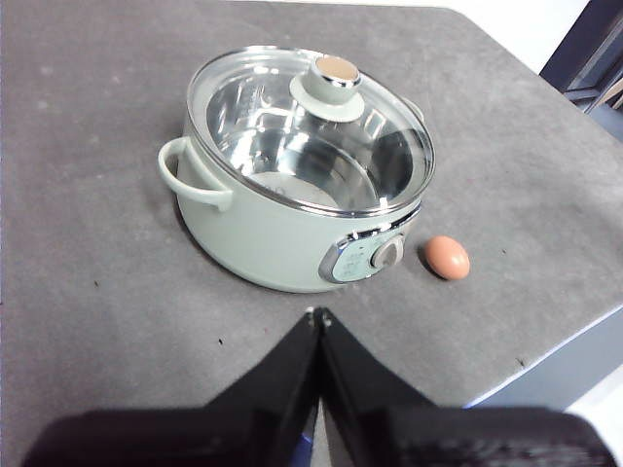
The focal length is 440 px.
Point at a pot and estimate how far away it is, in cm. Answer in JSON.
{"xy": [306, 162], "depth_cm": 53.4}
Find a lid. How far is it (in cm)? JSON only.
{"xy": [269, 133], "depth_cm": 50.9}
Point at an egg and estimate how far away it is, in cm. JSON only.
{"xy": [446, 255], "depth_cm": 50.5}
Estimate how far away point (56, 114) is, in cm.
52.3
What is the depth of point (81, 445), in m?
0.052
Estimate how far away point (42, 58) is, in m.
0.578
